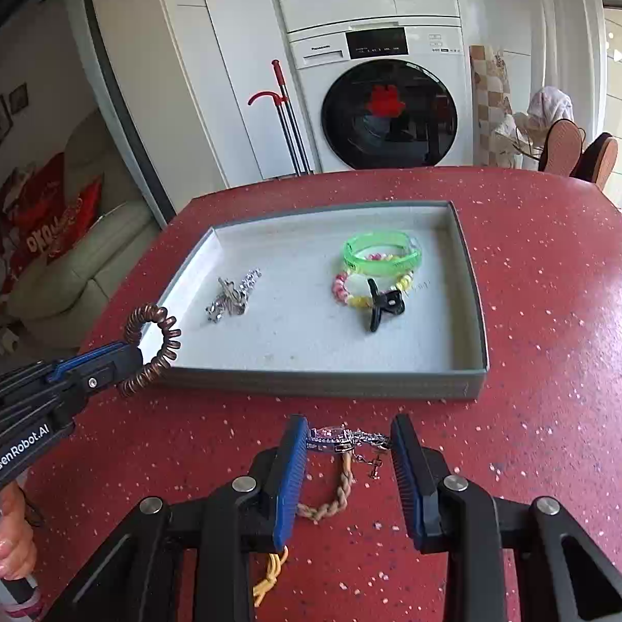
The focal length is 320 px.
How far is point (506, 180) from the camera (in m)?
0.385
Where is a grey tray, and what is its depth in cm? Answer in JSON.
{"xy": [294, 343], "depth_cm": 25.6}
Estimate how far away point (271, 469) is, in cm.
8.2
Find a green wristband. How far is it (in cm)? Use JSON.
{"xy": [394, 266], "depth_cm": 26.1}
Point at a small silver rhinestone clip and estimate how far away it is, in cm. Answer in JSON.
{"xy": [231, 299], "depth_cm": 29.6}
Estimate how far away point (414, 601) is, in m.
0.132
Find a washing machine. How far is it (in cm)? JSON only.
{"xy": [385, 88], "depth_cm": 82.0}
